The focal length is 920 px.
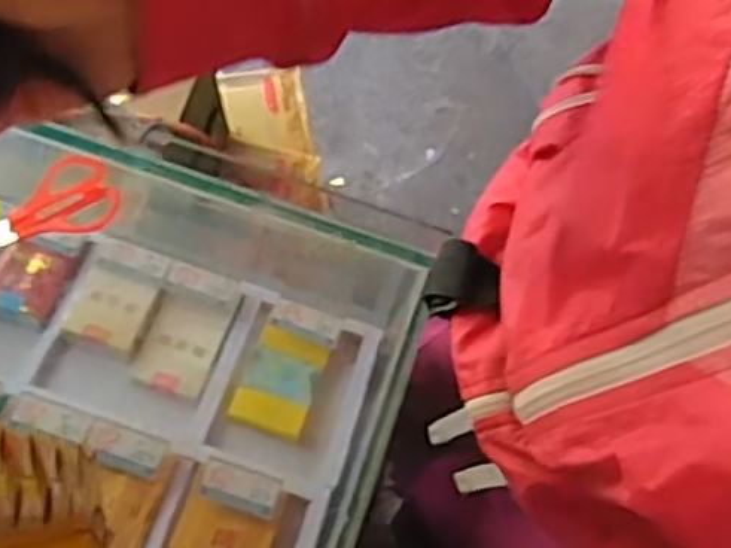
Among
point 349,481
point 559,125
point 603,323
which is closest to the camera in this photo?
point 603,323

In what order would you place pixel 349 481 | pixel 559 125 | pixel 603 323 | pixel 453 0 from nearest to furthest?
pixel 603 323 < pixel 453 0 < pixel 559 125 < pixel 349 481

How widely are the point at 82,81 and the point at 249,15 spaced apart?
6.2 cm

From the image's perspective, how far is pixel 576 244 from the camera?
0.30 m

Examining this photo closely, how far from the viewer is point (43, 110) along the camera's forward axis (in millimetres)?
313

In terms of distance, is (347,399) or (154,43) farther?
(347,399)

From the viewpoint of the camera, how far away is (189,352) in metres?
0.70

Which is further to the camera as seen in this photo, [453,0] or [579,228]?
[453,0]

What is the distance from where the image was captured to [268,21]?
31.9 cm

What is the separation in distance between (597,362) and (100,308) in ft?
1.57

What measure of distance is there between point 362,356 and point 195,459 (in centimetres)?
15.5

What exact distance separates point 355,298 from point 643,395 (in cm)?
45.0

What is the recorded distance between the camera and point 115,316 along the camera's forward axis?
690 mm

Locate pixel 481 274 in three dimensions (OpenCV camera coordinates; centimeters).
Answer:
(5.9, 0.0, 47.2)

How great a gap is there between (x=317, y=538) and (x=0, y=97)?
434mm

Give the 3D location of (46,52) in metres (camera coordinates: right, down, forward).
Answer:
(-0.105, -0.073, 0.298)

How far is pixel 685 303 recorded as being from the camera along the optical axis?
0.877 ft

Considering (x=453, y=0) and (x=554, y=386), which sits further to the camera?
(x=453, y=0)

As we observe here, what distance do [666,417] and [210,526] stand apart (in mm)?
427

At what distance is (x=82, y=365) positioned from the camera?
68.6cm

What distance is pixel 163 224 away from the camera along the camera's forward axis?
2.352ft

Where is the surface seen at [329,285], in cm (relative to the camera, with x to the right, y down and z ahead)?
(-2.8, 0.9, 72.2)

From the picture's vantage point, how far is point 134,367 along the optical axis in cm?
68.4
